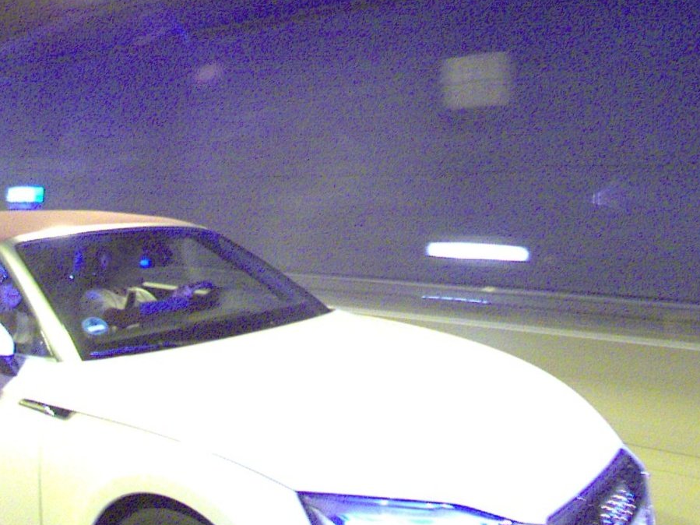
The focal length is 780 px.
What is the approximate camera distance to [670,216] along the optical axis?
31.9ft

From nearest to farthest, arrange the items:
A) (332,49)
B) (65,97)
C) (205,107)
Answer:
1. (332,49)
2. (205,107)
3. (65,97)

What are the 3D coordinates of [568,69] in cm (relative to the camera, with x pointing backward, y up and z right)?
(-1016, 236, 267)

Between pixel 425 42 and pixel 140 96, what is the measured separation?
5.80m

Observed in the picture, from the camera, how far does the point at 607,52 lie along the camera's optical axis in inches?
391

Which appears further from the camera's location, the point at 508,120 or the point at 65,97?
the point at 65,97

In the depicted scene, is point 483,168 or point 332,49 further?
point 332,49

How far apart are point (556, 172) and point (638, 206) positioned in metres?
1.01

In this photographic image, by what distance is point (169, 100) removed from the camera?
45.1 feet

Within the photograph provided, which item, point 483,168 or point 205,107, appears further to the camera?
point 205,107

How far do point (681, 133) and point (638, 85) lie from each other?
0.73 m

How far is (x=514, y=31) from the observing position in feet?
34.5

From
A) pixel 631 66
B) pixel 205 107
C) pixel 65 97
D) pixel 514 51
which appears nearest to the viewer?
pixel 631 66

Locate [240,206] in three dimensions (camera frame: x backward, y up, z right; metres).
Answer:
(-12.94, 0.90, -1.84)

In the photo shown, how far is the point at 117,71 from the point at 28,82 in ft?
9.41

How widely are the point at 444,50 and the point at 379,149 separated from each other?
5.36ft

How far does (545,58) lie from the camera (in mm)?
10297

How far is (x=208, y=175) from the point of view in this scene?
43.7 ft

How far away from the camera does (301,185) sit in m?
12.3

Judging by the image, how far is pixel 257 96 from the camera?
1269cm

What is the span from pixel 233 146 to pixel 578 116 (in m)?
5.56

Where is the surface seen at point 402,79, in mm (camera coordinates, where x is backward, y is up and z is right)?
(-11321, 2559, 728)

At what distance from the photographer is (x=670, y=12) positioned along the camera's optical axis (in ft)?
31.3
